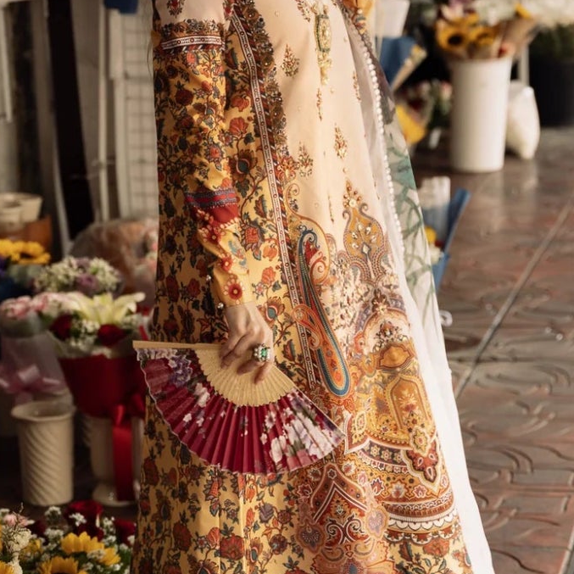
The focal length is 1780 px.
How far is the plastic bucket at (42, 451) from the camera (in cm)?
468.8
